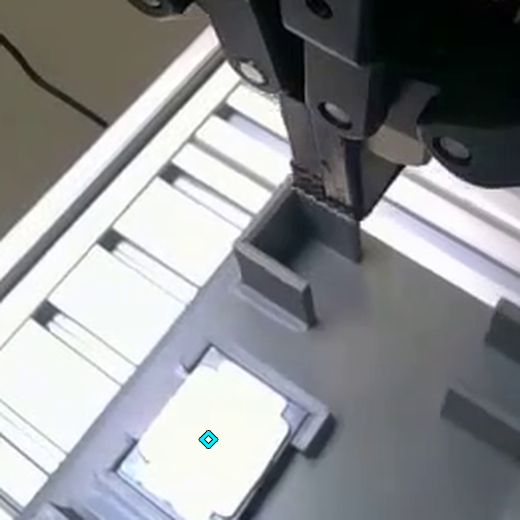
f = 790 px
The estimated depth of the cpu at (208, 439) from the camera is 27.7 cm.
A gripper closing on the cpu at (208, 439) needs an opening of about 4.4 cm.
